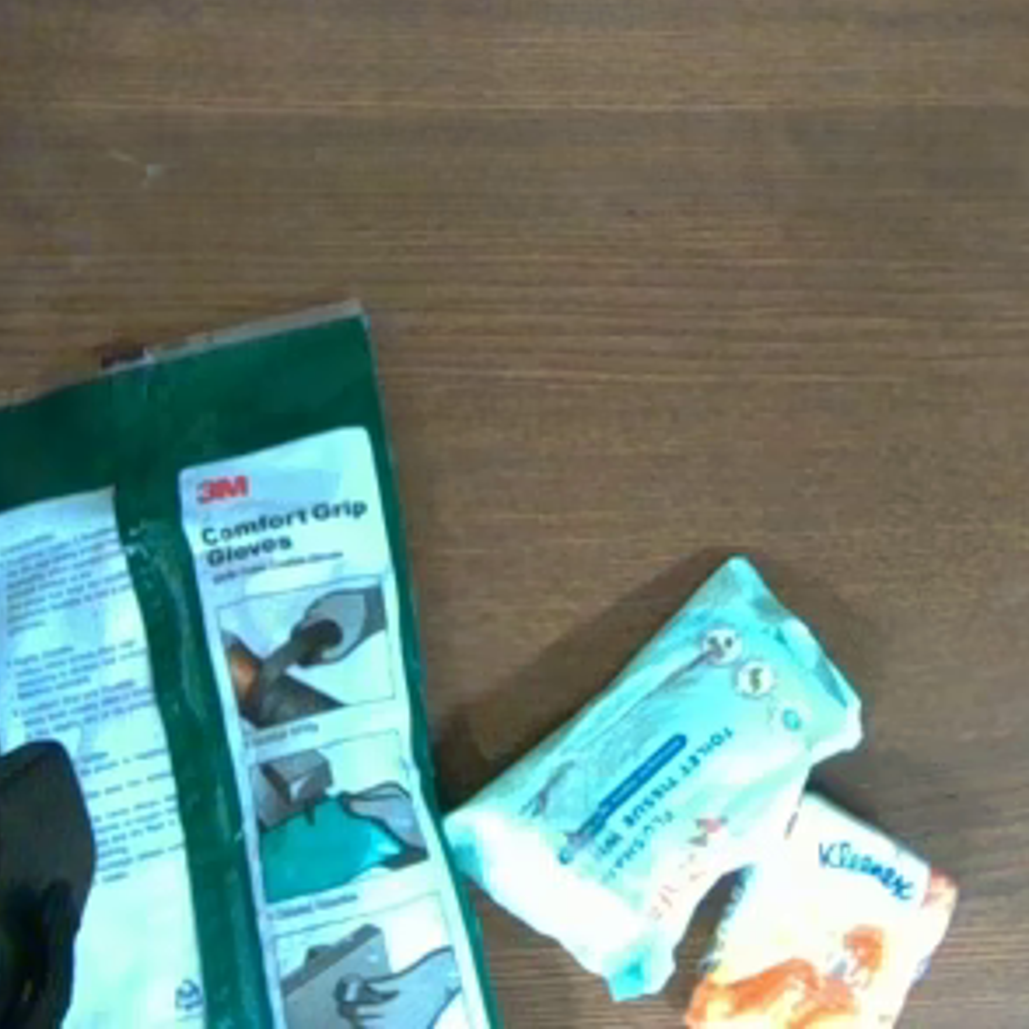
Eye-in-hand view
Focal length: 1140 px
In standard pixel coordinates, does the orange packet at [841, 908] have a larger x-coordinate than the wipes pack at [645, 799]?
Yes.
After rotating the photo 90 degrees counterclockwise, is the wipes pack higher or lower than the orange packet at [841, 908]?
Lower.
